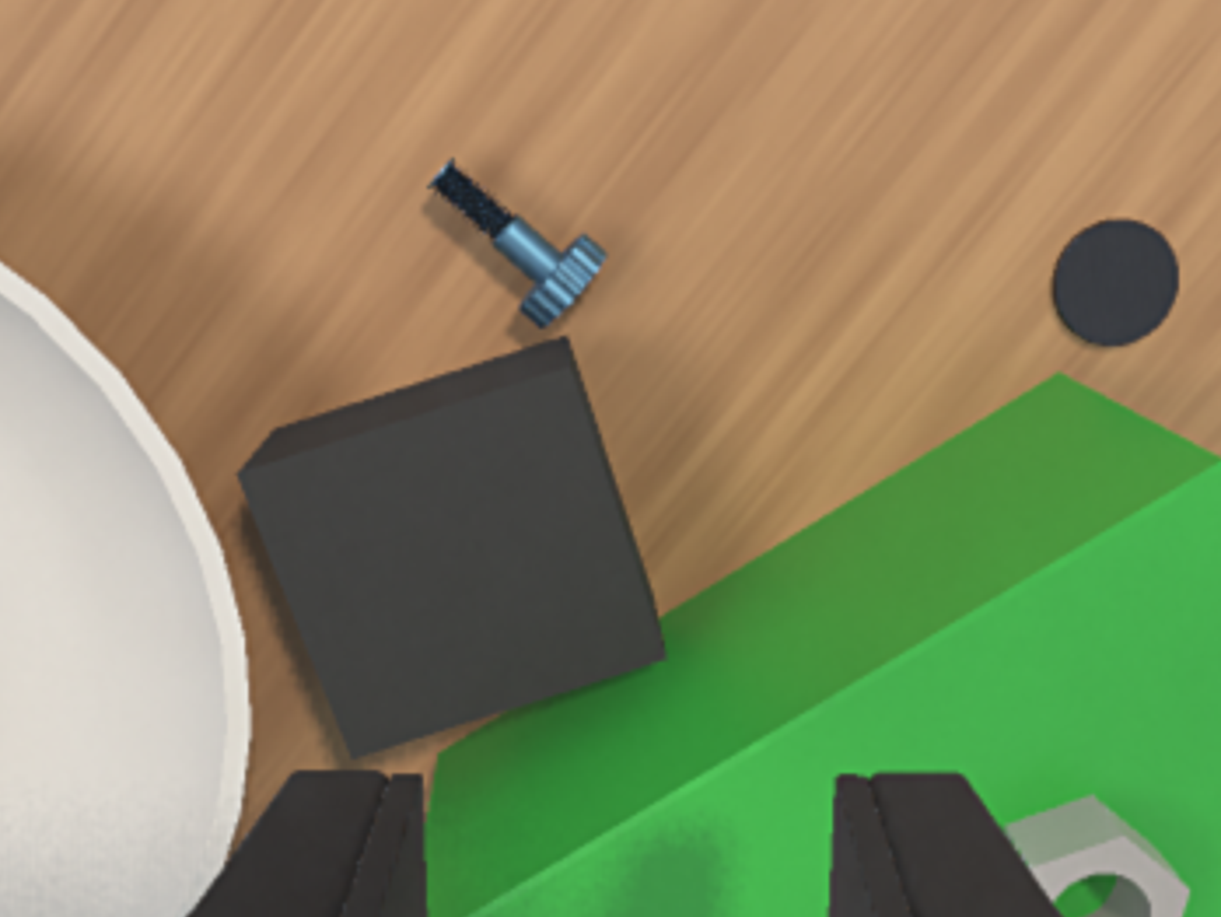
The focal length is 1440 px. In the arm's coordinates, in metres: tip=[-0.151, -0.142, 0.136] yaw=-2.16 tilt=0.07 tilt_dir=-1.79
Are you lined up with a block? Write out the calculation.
Block: pixel (456, 547)
Where the gripper would land: (594, 528)
Error right in the image ≈ -0.019 m
Error up in the image ≈ -0.003 m
Image right, in the arm's axes = (cos(yaw), sin(yaw)) = (cos(-2.16), sin(-2.16)) = (-0.556, -0.831)
Image up, in the arm's axes = (-sin(yaw), cos(yaw)) = (0.831, -0.556)
Move = error right * image right + error up * image up = -0.019 * (-0.556, -0.831) + (-0.003) * (0.831, -0.556) = (0.008, 0.017) m
Target = tip + move = (-0.151, -0.142) + (0.008, 0.017) = (-0.143, -0.125) m
Length of the move = sqrt(0.008^2 + 0.017^2) = 0.019 m
Lined up (within 0.02 m)? 0.019 < 0.02, so yes
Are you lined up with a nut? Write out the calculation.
Nut: pixel (1131, 908)
Where the gripper would land: (594, 528)
Error right in the image ≈ 0.062 m
Error up in the image ≈ -0.038 m
Image right, in the arm's axes = (cos(yaw), sin(yaw)) = (cos(-2.16), sin(-2.16)) = (-0.556, -0.831)
Image up, in the arm's axes = (-sin(yaw), cos(yaw)) = (0.831, -0.556)
Move = error right * image right + error up * image up = 0.062 * (-0.556, -0.831) + (-0.038) * (0.831, -0.556) = (-0.066, -0.030) m
Target = tip + move = (-0.151, -0.142) + (-0.066, -0.030) = (-0.217, -0.172) m
Length of the move = sqrt((-0.066)^2 + (-0.030)^2) = 0.072 m
Lined up (within 0.02 m)? 0.072 >= 0.02, so no
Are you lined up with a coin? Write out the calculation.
Coin: pixel (1114, 281)
Where the gripper would land: (594, 528)
Error right in the image ≈ 0.077 m
Error up in the image ≈ 0.030 m
Image right, in the arm's axes = (cos(yaw), sin(yaw)) = (cos(-2.16), sin(-2.16)) = (-0.556, -0.831)
Image up, in the arm's axes = (-sin(yaw), cos(yaw)) = (0.831, -0.556)
Move = error right * image right + error up * image up = 0.077 * (-0.556, -0.831) + 0.030 * (0.831, -0.556) = (-0.018, -0.081) m
Target = tip + move = (-0.151, -0.142) + (-0.018, -0.081) = (-0.169, -0.223) m
Length of the move = sqrt((-0.018)^2 + (-0.081)^2) = 0.083 m
Lined up (within 0.02 m)? 0.083 >= 0.02, so no
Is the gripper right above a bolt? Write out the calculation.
Bolt: pixel (526, 246)
Where the gripper would land: (594, 528)
Error right in the image ≈ -0.009 m
Error up in the image ≈ 0.036 m
Image right, in the arm's axes = (cos(yaw), sin(yaw)) = (cos(-2.16), sin(-2.16)) = (-0.556, -0.831)
Image up, in the arm's axes = (-sin(yaw), cos(yaw)) = (0.831, -0.556)
Move = error right * image right + error up * image up = -0.009 * (-0.556, -0.831) + 0.036 * (0.831, -0.556) = (0.035, -0.013) m
Target = tip + move = (-0.151, -0.142) + (0.035, -0.013) = (-0.116, -0.155) m
Length of the move = sqrt(0.035^2 + (-0.013)^2) = 0.037 m
Lined up (within 0.02 m)? 0.037 >= 0.02, so no
